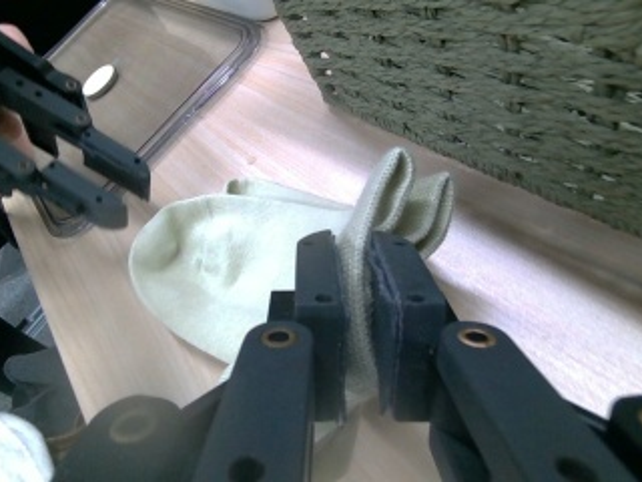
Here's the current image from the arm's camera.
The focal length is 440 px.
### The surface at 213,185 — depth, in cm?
25.0

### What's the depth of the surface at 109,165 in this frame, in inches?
8.5

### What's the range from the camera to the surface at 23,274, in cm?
146.7

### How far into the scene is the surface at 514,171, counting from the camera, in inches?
6.4

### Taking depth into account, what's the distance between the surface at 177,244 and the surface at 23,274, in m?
1.581

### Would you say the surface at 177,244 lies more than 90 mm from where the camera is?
Yes.

